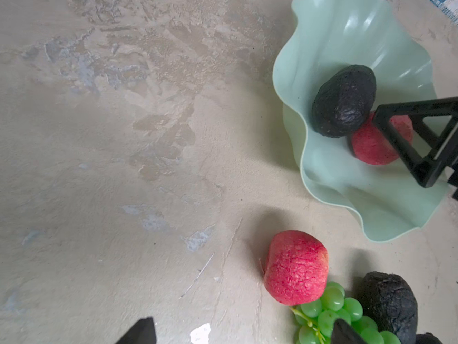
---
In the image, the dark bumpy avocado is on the right.
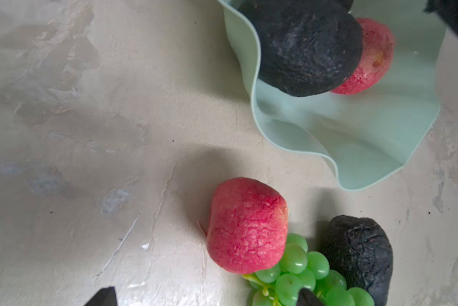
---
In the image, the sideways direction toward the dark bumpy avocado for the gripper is right.
